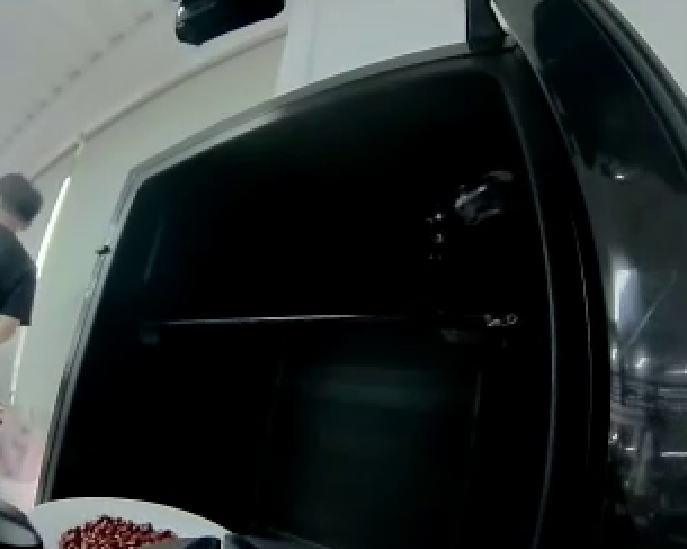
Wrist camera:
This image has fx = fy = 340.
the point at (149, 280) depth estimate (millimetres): 329
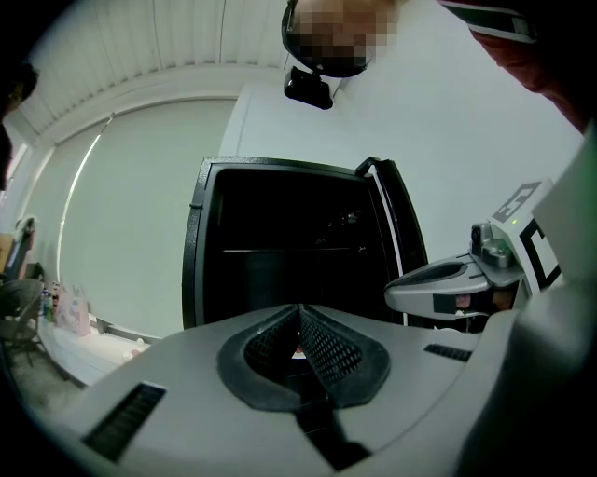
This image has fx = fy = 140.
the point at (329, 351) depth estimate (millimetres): 65
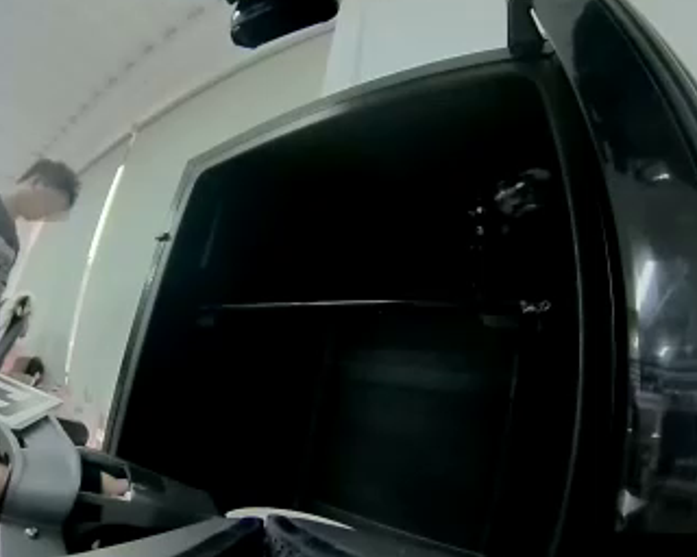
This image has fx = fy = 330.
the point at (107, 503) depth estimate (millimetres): 107
